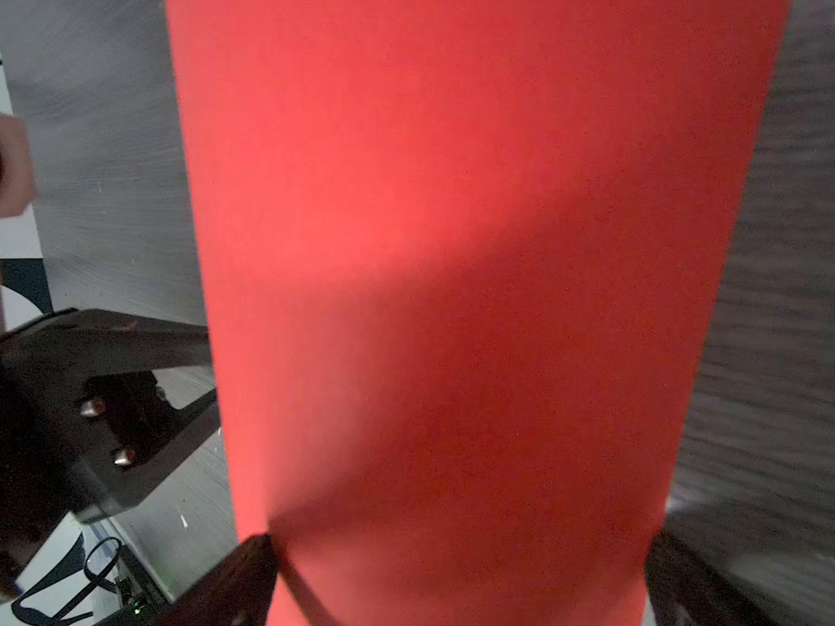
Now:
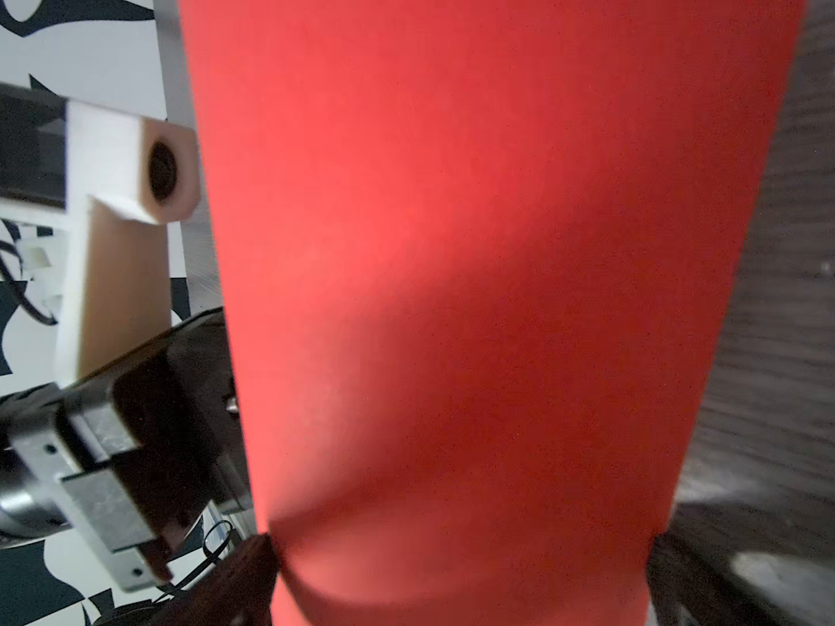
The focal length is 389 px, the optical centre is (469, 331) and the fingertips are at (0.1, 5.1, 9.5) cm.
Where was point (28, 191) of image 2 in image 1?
out of view
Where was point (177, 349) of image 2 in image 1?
[13, 355]
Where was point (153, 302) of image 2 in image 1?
out of view
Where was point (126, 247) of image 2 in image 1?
out of view
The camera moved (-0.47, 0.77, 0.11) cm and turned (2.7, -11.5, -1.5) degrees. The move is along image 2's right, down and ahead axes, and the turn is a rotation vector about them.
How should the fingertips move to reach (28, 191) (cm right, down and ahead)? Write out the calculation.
In image 1: out of view, so can't triangulate
Depth by eye ~ 11.1 cm
Right of the camera ~ -12.6 cm
Down from the camera ~ -3.8 cm
Offset = (right, down, depth) - fingertips = (-12.6, -3.8, 11.1) - (0.1, 5.1, 9.5) = (-12.7, -8.9, 1.6) cm
Between the fingers? no
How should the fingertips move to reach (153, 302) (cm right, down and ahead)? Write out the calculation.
In image 1: out of view, so can't triangulate
Depth by eye ~ 14.8 cm
Right of the camera = (x - centre x) * depth / focal length = (153 - 469) * 14.8 / 389 = -12.0 cm
Down from the camera = (y - centre y) * depth / focal length = (302 - 331) * 14.8 / 389 = -1.1 cm
Offset = (right, down, depth) - fingertips = (-12.0, -1.1, 14.8) - (0.1, 5.1, 9.5) = (-12.1, -6.2, 5.3) cm
Between the fingers? no
